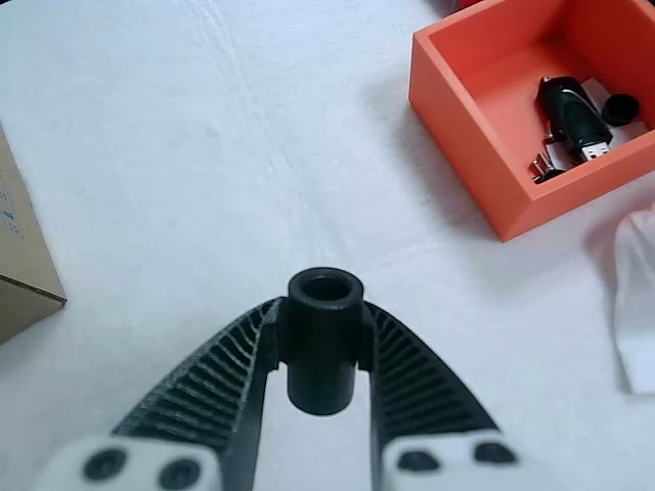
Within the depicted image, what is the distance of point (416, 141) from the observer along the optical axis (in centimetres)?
25.9

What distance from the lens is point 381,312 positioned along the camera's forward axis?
0.420 ft

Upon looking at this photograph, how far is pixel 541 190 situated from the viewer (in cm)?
19.2

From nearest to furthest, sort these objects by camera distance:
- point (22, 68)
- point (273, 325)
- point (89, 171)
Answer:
1. point (273, 325)
2. point (89, 171)
3. point (22, 68)

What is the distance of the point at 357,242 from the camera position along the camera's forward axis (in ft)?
0.794

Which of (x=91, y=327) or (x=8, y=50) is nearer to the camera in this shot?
(x=91, y=327)

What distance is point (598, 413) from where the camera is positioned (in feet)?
0.663

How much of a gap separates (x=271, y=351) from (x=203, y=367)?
0.023m

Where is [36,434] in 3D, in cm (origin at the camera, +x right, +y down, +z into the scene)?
(-14.8, 9.3, 22.6)

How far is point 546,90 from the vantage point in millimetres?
251

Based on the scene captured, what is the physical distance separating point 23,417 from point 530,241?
0.269 meters

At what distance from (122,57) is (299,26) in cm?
12.0

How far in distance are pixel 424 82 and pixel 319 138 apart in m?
0.066

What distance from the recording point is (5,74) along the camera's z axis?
1.038 feet

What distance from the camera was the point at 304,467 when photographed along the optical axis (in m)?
0.207

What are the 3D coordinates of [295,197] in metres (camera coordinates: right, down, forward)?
(-0.023, -0.027, 0.255)

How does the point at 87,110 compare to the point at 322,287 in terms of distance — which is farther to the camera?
the point at 87,110
